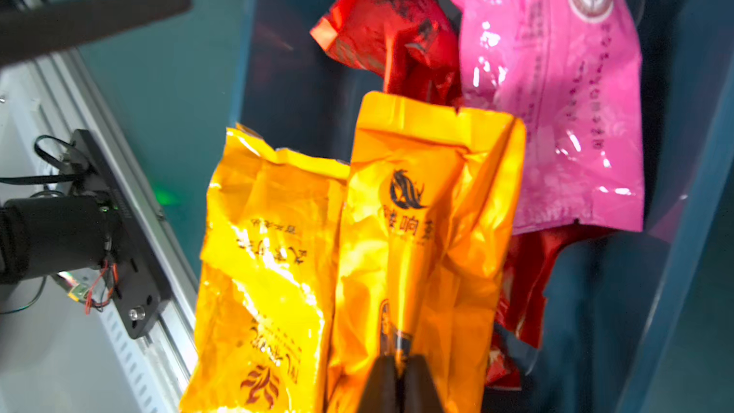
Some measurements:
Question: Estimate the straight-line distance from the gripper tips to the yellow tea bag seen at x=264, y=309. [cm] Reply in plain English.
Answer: I'd put it at 4.6 centimetres.

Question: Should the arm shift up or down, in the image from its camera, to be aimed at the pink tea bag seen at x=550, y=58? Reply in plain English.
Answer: Up from the camera's view.

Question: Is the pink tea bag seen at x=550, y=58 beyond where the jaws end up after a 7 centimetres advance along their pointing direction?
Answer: no

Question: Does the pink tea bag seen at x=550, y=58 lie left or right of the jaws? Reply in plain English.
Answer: It's right for the pink tea bag seen at x=550, y=58.

